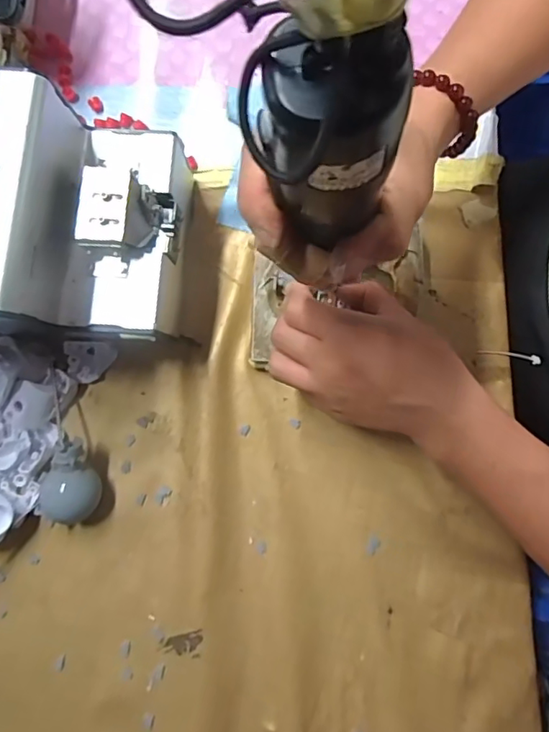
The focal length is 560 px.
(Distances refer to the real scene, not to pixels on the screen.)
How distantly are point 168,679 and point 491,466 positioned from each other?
24.7cm

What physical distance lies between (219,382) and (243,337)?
35 mm

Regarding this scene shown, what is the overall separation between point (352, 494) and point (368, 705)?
0.124 m

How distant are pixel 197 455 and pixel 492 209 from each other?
0.273 metres

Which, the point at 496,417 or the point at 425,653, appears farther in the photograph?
the point at 425,653

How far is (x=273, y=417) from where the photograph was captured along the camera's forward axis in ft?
1.300

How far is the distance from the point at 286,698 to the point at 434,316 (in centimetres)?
25.9

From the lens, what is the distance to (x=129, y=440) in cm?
40.1

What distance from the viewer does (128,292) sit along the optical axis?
32.5 centimetres

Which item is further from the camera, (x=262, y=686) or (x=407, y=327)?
(x=262, y=686)

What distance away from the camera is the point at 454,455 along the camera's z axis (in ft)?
1.002

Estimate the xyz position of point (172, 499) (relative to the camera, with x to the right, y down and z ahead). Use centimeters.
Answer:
(-6.6, 7.9, 39.6)

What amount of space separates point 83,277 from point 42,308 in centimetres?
4.6

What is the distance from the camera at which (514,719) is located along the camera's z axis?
39.3 centimetres

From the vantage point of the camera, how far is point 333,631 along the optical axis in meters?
0.394

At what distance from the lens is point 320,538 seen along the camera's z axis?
391 millimetres

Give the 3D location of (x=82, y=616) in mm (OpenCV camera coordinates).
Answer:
(-124, 152, 408)

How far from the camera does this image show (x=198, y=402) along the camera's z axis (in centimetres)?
39.7

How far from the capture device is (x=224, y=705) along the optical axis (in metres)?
0.396

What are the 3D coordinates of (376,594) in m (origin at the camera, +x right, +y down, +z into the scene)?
(0.067, 0.138, 0.394)
